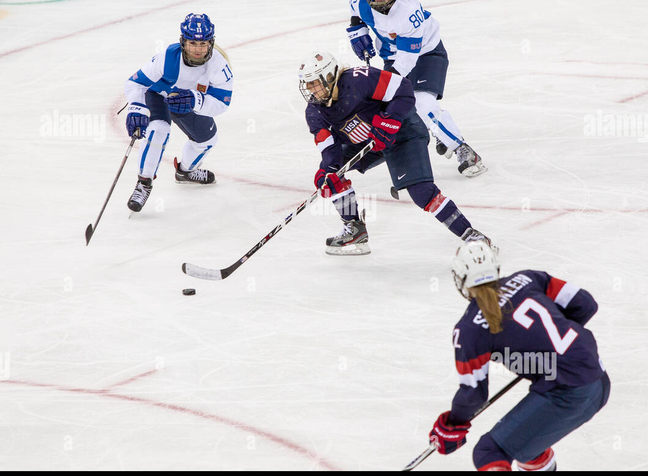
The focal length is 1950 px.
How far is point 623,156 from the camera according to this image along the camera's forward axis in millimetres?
12309

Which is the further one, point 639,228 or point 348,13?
point 348,13

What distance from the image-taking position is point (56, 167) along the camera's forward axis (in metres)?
13.1

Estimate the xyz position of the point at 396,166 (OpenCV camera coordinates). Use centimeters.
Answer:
(35, -35, 956)

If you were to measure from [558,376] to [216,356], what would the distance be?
117 inches

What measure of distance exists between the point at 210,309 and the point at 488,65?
306 inches

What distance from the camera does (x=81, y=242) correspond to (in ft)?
35.0

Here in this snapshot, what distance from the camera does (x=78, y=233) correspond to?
10913 millimetres

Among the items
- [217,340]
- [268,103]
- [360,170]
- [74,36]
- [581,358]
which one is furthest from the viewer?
[74,36]

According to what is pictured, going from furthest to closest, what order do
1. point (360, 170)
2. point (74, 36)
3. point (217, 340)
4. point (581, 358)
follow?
point (74, 36), point (360, 170), point (217, 340), point (581, 358)

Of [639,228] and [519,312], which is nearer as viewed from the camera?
[519,312]

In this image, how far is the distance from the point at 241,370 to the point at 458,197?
388cm

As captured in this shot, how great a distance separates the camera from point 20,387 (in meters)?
7.64

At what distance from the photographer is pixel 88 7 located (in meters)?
21.3

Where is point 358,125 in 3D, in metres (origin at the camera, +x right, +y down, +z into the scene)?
(0.17, -0.54, 9.43)

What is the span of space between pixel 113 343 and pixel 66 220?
307 cm

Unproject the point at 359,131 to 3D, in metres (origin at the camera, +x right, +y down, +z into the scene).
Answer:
(0.17, -0.51, 9.46)

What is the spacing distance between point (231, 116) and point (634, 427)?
8.43m

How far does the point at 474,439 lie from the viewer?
6.66m

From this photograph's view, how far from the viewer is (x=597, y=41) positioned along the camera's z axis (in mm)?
17192

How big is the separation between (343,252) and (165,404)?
2882mm

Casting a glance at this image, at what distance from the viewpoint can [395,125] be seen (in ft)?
30.3
